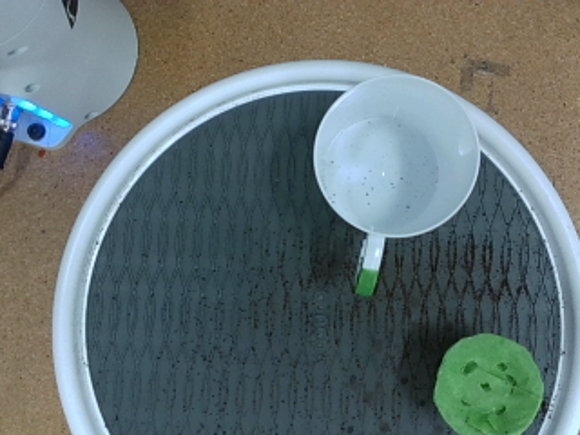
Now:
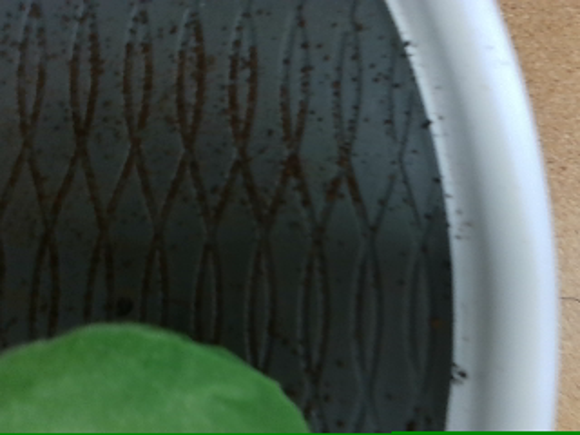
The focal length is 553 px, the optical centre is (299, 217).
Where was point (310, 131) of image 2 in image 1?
[510, 270]
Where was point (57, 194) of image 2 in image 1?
[426, 291]
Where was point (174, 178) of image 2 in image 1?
[464, 286]
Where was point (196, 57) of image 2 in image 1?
[471, 245]
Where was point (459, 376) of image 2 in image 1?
[563, 354]
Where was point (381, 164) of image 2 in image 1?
[535, 282]
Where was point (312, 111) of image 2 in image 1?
[511, 263]
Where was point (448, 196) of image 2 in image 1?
[559, 293]
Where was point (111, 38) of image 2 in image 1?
[442, 239]
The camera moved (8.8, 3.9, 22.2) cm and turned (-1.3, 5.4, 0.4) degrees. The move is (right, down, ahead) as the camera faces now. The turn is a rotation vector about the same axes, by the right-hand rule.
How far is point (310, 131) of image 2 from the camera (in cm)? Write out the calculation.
In image 1: (510, 270)
Lens distortion: small
Corrected for the turn = (510, 270) rotated by (1.3, -5.4, -0.4) degrees = (452, 255)
Shift in x = 452 - 310 = 142 px
Pixels from centre = 452 - 299 = 153 px
Depth = (focal length * move right - pixels from centre * move ahead) / shift = (553 * 8.8 - 153 * 22.2) / 142 = (4866.4 - 3396.6) / 142 = 1469.8 / 142 = 10.4 cm
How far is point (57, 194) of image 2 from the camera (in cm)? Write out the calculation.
In image 1: (426, 291)
Lens distortion: small
Corrected for the turn = (426, 291) rotated by (1.3, -5.4, -0.4) degrees = (372, 276)
Shift in x = 372 - 57 = 315 px
Pixels from centre = 372 - 299 = 73 px
Depth = (focal length * move right - pixels from centre * move ahead) / shift = (553 * 8.8 - 73 * 22.2) / 315 = (4866.4 - 1620.6) / 315 = 3245.8 / 315 = 10.3 cm
